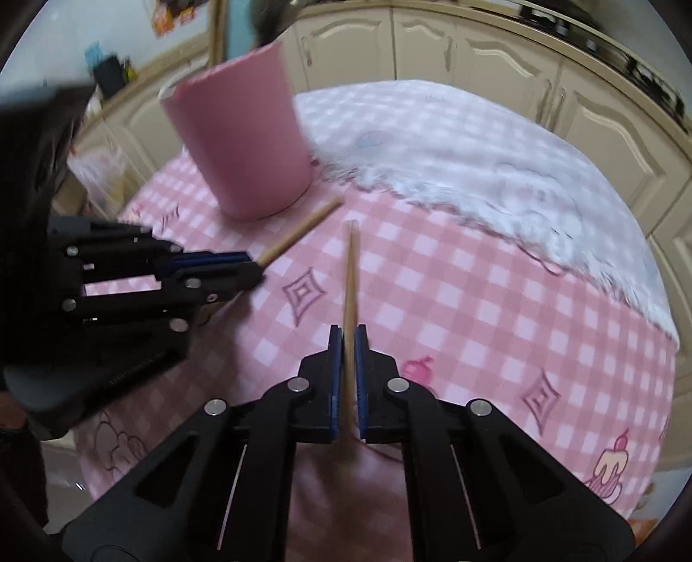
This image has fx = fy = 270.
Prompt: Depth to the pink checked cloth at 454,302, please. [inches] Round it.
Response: 5 in

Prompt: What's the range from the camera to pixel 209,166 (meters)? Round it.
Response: 0.14 m

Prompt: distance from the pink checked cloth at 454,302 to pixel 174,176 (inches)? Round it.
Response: 12 in

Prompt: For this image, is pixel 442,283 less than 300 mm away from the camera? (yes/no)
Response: Yes

